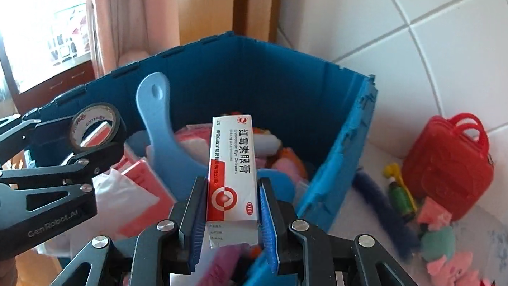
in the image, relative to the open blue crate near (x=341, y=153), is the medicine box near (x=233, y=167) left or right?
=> left
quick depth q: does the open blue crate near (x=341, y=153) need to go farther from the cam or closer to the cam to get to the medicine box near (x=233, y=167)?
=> closer
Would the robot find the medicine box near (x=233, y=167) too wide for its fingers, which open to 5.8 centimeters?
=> no
